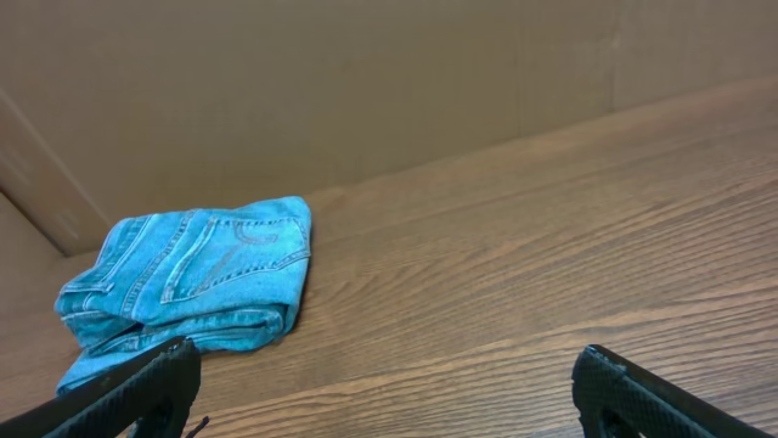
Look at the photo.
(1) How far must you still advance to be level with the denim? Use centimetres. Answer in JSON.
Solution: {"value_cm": 26.2}
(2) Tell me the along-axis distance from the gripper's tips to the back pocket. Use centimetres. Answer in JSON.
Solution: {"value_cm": 29.4}
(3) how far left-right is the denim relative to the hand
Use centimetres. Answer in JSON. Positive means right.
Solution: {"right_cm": -19.6}
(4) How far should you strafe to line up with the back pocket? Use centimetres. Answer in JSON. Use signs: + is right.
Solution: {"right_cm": -15.5}
